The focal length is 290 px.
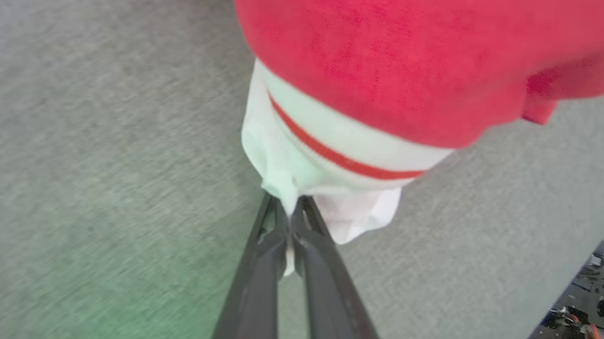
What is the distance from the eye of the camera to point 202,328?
9.7 centimetres

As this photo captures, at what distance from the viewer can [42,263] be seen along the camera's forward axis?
0.084 meters

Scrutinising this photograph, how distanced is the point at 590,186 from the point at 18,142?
0.235m

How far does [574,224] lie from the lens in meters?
0.139

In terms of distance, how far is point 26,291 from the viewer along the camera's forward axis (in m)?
0.083

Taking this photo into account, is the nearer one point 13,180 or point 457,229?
point 13,180

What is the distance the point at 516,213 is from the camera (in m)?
0.129

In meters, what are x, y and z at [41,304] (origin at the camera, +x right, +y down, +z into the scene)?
(-0.080, 0.042, 0.085)

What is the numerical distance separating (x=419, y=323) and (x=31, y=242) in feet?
0.462

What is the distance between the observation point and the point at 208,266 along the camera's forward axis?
0.314 feet

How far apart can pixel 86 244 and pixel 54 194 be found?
0.018m

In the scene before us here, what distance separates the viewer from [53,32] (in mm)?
81

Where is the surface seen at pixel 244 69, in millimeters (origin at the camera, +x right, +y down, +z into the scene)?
(-19, -34, 94)

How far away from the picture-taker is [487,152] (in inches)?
4.78

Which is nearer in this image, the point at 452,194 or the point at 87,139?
the point at 87,139

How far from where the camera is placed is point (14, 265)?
0.268ft

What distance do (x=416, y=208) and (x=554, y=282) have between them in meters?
0.086

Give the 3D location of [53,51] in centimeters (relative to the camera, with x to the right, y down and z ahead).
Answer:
(-7.7, -3.6, 8.1)

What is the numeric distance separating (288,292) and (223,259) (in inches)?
1.05

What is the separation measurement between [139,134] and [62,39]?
3.8cm

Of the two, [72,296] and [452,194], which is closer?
[72,296]
